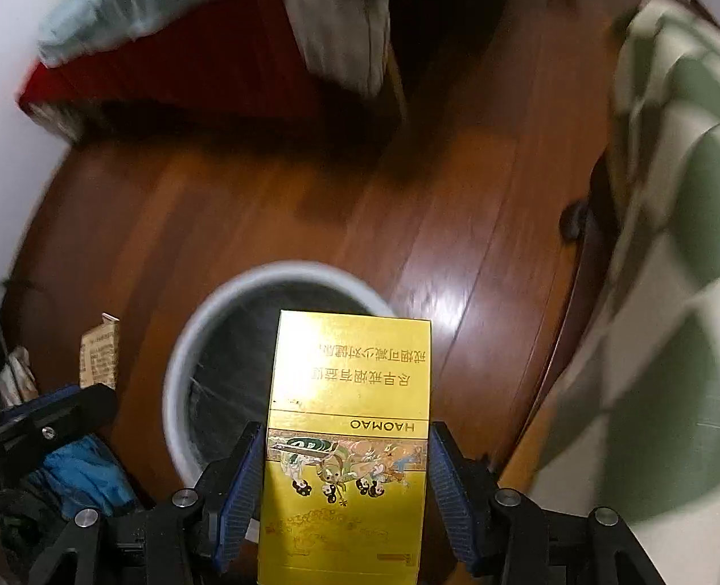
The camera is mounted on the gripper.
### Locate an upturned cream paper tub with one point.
not in frame

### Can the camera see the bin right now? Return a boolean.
true

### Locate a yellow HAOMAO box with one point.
<348, 448>

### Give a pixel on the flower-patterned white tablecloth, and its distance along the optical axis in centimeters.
flower-patterned white tablecloth not visible

